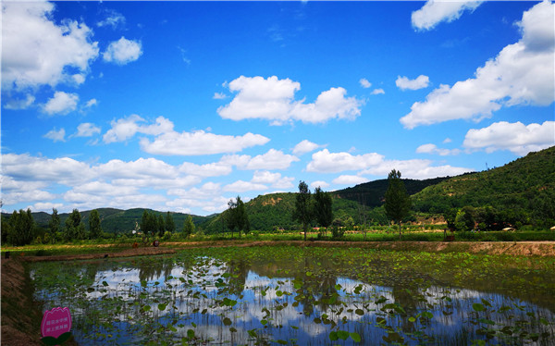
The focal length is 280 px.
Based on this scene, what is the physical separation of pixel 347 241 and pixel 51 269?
120 feet

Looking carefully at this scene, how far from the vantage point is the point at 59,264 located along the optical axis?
103 ft

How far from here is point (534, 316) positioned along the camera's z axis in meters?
9.48

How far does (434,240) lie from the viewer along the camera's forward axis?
37.7 meters

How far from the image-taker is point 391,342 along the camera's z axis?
8.22 m

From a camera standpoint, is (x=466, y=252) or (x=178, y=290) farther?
(x=466, y=252)

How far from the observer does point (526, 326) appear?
30.0ft

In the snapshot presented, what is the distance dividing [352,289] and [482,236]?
1144 inches

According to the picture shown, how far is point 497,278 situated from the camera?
16.4 m

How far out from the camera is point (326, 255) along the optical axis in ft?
108

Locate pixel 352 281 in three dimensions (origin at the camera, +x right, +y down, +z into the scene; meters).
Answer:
(4.63, 6.67, 17.33)

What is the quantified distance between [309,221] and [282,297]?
147ft

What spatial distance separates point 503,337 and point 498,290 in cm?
688

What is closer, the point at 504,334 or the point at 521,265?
the point at 504,334

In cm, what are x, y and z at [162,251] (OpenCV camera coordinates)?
(-1786, 1213, 4378)

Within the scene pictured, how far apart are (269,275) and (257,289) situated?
4.58 meters

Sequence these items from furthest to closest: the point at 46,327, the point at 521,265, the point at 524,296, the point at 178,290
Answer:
1. the point at 521,265
2. the point at 178,290
3. the point at 524,296
4. the point at 46,327

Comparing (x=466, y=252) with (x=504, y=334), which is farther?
(x=466, y=252)

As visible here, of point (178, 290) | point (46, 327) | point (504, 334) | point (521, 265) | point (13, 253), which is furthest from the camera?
point (13, 253)

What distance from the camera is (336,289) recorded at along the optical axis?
14.8 metres

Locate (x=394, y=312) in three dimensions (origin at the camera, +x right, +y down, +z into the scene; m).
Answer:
(4.68, 5.57, 11.29)

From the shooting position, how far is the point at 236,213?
210 ft

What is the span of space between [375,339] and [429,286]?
7566 mm
